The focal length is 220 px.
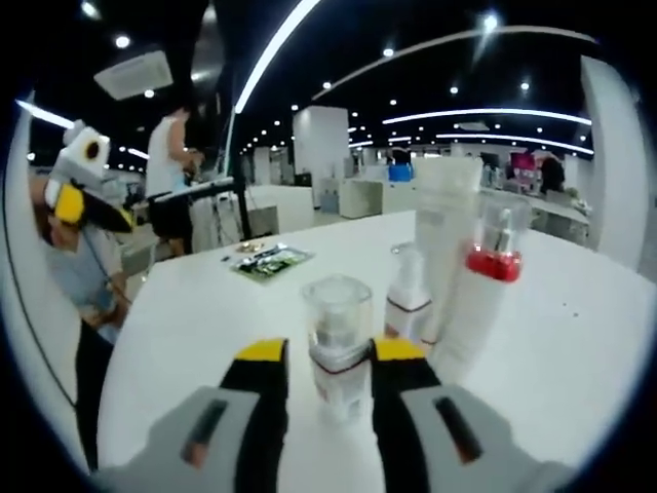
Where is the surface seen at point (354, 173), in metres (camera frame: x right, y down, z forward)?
(0.480, -1.399, 4.023)

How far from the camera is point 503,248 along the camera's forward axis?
96 mm

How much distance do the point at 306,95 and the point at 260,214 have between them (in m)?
3.51

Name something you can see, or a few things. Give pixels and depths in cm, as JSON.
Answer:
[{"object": "small bottle", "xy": [338, 344], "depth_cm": 9.5}, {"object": "red-collar pump", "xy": [482, 298], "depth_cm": 10.5}, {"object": "table", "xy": [185, 329], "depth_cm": 23.2}]

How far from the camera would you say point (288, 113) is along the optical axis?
15.843ft

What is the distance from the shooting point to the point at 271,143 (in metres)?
5.13

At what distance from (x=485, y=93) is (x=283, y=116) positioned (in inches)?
193.39

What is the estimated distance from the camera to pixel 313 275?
380 millimetres

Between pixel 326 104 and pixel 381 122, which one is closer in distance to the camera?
pixel 326 104

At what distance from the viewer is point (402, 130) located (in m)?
5.34

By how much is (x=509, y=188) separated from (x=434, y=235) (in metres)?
4.00

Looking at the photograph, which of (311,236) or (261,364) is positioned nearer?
(261,364)

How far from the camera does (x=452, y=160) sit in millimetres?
123

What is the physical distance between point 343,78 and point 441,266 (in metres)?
4.22

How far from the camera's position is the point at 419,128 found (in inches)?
203.08

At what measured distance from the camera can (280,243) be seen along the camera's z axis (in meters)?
0.56

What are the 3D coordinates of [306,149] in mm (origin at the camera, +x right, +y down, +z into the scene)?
(-529, -2139, 4481)

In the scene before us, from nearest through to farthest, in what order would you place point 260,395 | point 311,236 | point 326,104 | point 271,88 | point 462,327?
point 260,395 → point 462,327 → point 311,236 → point 271,88 → point 326,104
